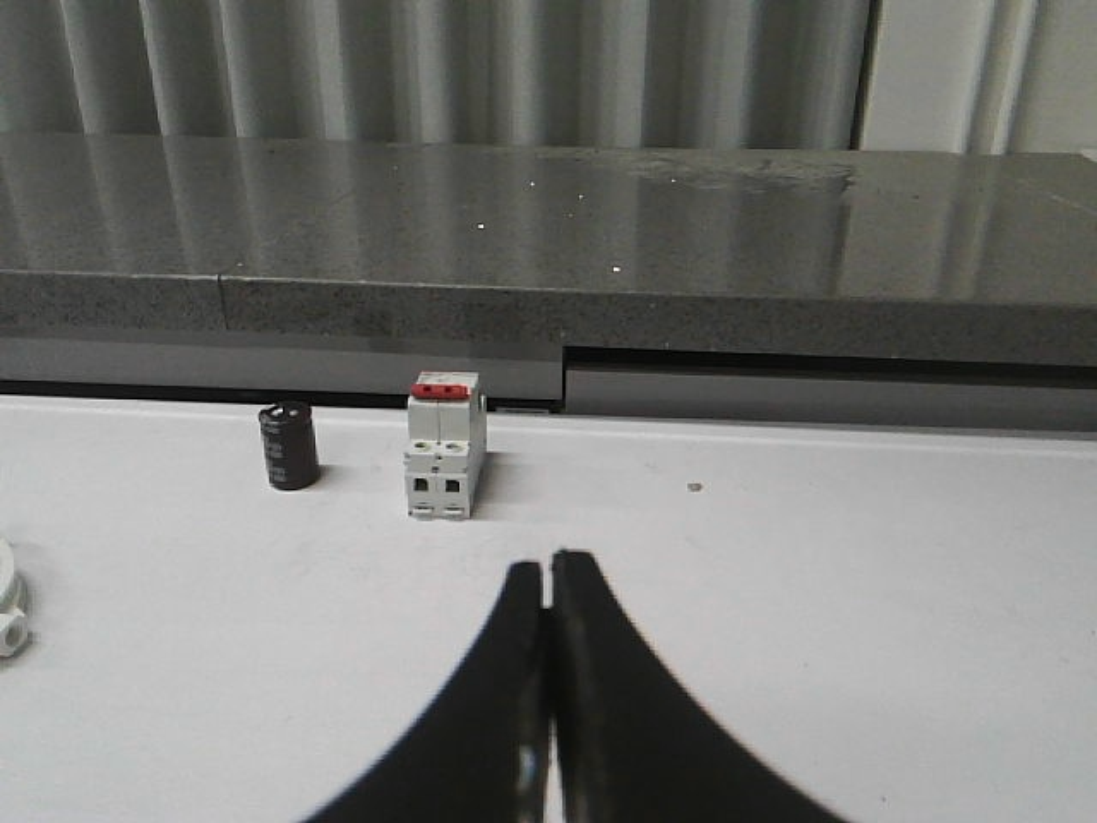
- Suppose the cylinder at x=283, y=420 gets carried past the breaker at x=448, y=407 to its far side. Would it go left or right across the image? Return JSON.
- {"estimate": "right"}
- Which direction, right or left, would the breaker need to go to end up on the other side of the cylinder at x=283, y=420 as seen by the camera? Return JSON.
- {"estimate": "left"}
